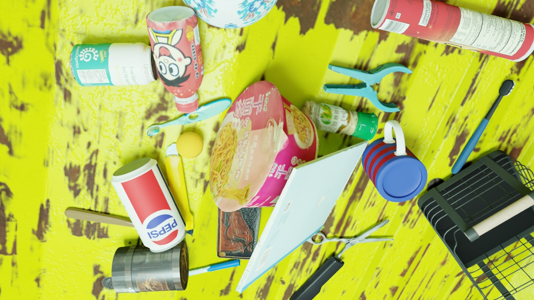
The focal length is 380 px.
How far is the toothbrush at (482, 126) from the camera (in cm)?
60.3
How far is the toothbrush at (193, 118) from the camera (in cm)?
56.1
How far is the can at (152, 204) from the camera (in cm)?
58.1
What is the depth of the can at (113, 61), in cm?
50.3
